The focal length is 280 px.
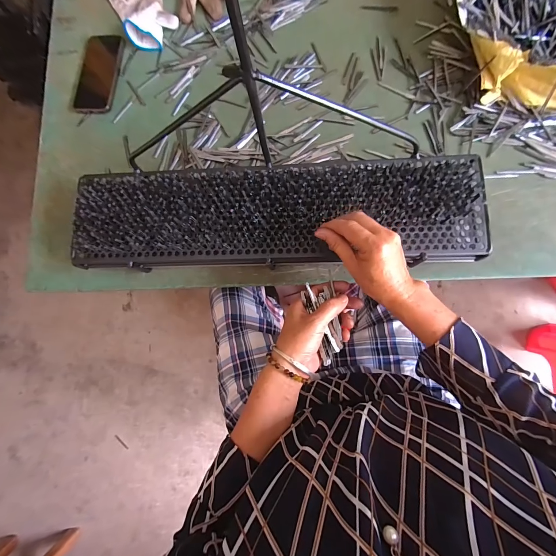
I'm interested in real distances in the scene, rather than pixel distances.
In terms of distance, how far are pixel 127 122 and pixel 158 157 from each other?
0.103 meters

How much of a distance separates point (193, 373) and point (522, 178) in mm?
1067

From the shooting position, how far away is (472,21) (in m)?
0.448

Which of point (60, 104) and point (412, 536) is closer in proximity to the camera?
point (412, 536)

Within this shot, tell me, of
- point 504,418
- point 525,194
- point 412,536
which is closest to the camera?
point 412,536

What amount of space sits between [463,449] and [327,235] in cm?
23.8

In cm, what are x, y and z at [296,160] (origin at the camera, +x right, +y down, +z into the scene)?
(3.2, -20.1, 48.8)

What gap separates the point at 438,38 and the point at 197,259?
57.9 cm

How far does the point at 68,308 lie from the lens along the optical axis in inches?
45.97

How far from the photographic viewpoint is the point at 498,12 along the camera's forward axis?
46.7 centimetres

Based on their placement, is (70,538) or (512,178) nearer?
(512,178)

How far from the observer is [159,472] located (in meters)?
1.052

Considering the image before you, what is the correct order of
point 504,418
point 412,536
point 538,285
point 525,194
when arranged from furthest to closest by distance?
point 538,285 > point 525,194 > point 504,418 > point 412,536

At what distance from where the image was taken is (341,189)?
1.297 ft

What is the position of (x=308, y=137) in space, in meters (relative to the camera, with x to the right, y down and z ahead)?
(0.054, -0.246, 0.498)

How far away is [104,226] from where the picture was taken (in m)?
0.426

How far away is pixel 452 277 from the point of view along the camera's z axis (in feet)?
1.437

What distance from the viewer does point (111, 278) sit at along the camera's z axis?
497 millimetres

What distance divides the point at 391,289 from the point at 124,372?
43.38 inches

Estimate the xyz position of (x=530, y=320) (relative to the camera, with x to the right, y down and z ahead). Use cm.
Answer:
(87.9, 14.8, 98.9)

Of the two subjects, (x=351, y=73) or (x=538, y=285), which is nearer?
(x=351, y=73)

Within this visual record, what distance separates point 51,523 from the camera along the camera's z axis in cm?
110.3

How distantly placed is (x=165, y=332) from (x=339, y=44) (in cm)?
104.2
